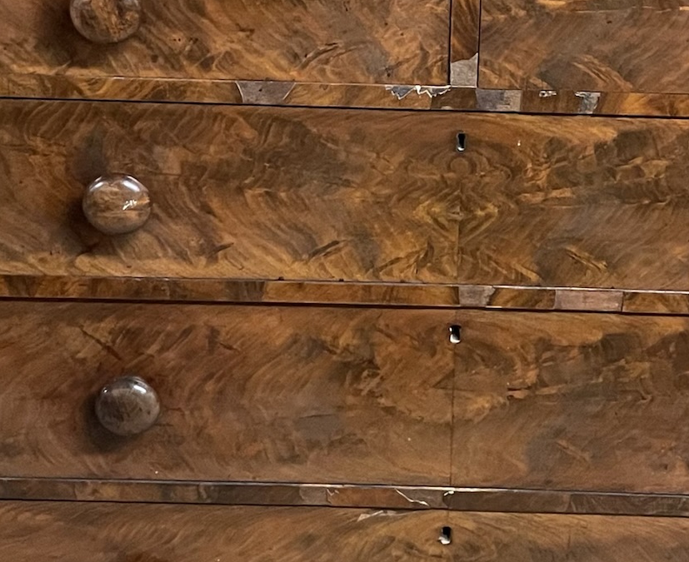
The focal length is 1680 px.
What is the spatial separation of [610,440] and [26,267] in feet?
1.61

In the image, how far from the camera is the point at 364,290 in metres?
1.33

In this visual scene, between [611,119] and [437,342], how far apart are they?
23 cm

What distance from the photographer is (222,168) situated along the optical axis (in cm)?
130

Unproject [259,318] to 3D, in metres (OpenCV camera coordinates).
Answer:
(-0.07, 0.03, 1.35)

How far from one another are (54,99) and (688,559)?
644mm

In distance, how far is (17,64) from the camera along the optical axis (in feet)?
4.18

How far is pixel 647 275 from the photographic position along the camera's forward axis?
1318mm

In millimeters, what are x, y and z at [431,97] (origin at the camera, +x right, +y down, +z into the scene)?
(65, -137, 1267)

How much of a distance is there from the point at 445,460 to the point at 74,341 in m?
0.32

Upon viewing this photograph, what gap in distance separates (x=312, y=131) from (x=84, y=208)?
0.19 meters

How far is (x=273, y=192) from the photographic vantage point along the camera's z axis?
1308 mm

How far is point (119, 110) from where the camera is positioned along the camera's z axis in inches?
50.7

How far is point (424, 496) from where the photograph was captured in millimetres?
1399

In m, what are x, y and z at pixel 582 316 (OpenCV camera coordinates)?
(0.19, 0.03, 1.33)

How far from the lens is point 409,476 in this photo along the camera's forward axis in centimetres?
140

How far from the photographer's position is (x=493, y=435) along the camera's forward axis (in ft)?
4.52

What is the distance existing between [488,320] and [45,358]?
0.36 m
